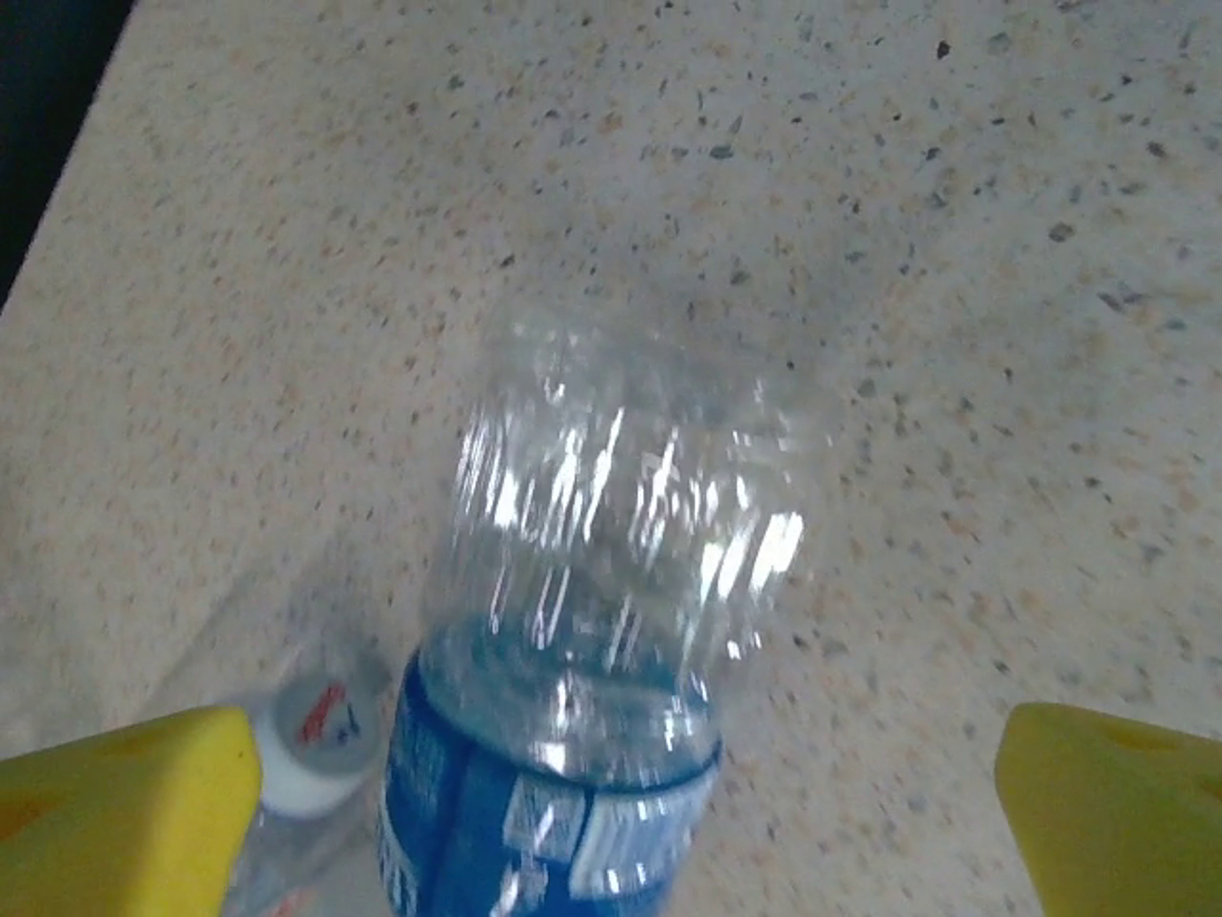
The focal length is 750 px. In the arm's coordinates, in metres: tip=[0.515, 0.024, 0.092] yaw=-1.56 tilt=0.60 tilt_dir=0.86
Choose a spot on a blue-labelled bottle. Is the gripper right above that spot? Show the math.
Blue-labelled bottle: at (634, 486)
Where the gripper would land: (786, 599)
Gap right in the image: about -0.036 m
Gap up in the image: about 0.023 m
Image right, in the arm's axes = (cos(yaw), sin(yaw)) = (cos(-1.56), sin(-1.56)) = (0.011, -1.000)
Image up, in the arm's axes = (-sin(yaw), cos(yaw)) = (1.000, 0.011)
Move = gap right * image right + gap up * image up = -0.036 * (0.011, -1.000) + 0.023 * (1.000, 0.011) = (0.023, 0.036) m
Goal = tip + move = (0.515, 0.024) + (0.023, 0.036) = (0.538, 0.060) m
Distance to move = sqrt(0.023^2 + 0.036^2) = 0.043 m
Lined up (within 0.02 m)? 0.043 >= 0.02, so no
